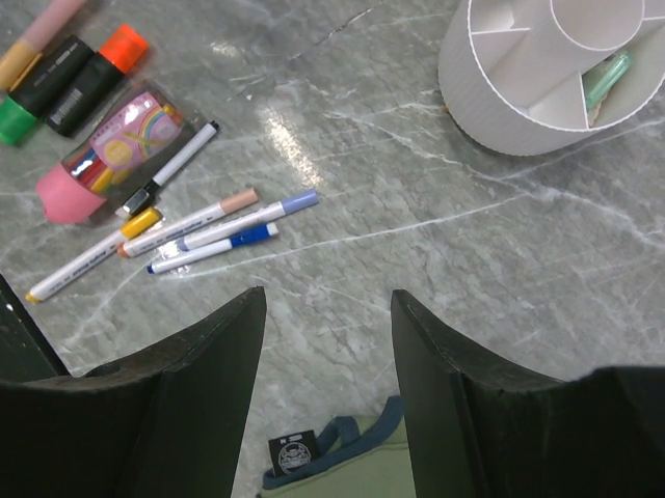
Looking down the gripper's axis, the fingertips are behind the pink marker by twenty-five centimetres.
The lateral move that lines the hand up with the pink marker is twenty-five centimetres to the left.
